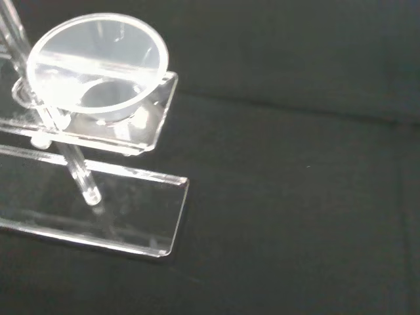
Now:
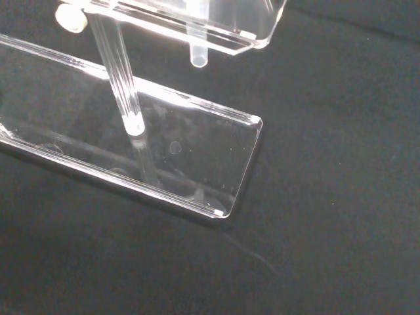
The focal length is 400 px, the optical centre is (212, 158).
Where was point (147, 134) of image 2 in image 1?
[103, 202]
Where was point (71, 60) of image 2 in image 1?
[39, 155]
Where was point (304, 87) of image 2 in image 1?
[217, 150]
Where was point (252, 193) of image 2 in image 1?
[185, 234]
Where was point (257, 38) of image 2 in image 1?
[147, 145]
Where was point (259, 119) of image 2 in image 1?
[186, 179]
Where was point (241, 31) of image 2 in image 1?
[140, 142]
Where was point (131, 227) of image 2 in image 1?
[98, 273]
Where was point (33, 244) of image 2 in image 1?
[25, 297]
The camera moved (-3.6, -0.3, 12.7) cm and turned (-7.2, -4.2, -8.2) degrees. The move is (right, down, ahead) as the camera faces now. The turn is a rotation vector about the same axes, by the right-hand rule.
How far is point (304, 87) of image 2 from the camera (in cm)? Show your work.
In image 1: (217, 150)
Lens distortion: small
Without the rotation = (217, 150) rotated by (7.2, 4.2, 8.2) degrees = (251, 102)
Disparity in x = 251 - 304 = -53 px
Pixels from centre = 251 - 212 = 39 px
Depth = (focal length * move right - pixels from centre * move ahead) / disparity = (400 * (-3.6) - 39 * 12.7) / (-53) = (-1440 - 495.3) / (-53) = -1935.3 / (-53) = 36.5 cm
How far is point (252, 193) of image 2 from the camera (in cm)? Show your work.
In image 1: (185, 234)
Lens distortion: small
Without the rotation = (185, 234) rotated by (7.2, 4.2, 8.2) degrees = (208, 180)
Disparity in x = 208 - 252 = -44 px
Pixels from centre = 208 - 212 = -4 px
Depth = (focal length * move right - pixels from centre * move ahead) / disparity = (400 * (-3.6) - (-4) * 12.7) / (-44) = (-1440 - (-50.8)) / (-44) = -1389.2 / (-44) = 31.6 cm
